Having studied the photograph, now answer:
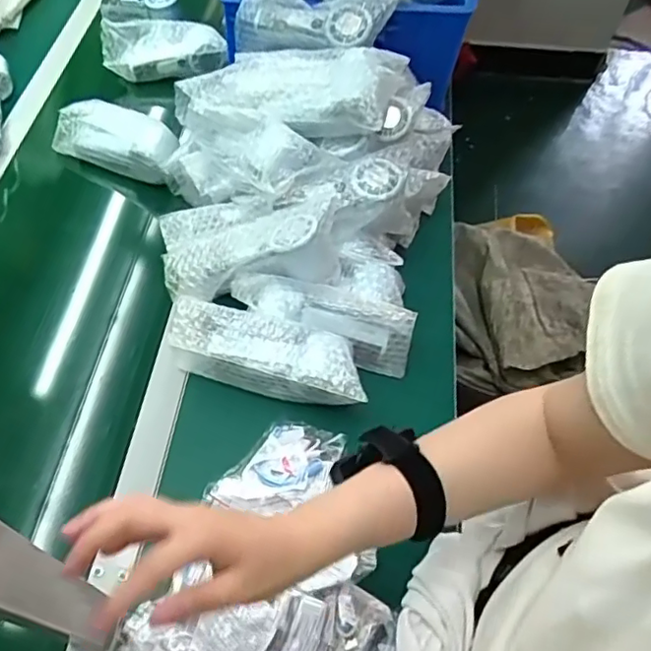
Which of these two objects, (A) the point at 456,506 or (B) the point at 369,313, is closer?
(A) the point at 456,506

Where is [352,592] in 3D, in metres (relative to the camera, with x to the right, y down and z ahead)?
(0.023, 0.241, 0.512)

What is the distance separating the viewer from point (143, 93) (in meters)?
0.966

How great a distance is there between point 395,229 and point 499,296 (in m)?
0.443

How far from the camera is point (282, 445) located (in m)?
0.587

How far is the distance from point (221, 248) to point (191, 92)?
9.85 inches

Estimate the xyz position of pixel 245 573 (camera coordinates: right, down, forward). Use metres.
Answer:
(-0.045, 0.138, 0.309)

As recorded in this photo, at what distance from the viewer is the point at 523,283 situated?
1.181m

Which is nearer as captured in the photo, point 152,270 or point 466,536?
point 466,536

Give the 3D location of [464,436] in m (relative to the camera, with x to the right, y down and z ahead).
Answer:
(0.096, 0.079, 0.414)

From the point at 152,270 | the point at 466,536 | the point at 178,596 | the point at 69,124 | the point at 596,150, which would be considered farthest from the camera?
the point at 596,150

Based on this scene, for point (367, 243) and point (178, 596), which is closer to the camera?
point (178, 596)

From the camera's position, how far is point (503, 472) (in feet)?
1.315

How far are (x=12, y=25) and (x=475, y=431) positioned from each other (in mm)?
1048

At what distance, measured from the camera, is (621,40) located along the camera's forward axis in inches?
86.36

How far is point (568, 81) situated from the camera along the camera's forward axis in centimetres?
206.8

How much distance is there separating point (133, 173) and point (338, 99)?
321 millimetres

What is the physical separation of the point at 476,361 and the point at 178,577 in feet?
2.648

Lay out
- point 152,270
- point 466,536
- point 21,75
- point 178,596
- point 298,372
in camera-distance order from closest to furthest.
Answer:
point 178,596, point 466,536, point 298,372, point 152,270, point 21,75

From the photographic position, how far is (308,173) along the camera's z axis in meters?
0.658

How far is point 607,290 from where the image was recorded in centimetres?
33.3

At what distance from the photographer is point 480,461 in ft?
1.333

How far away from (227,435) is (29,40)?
86.7 cm
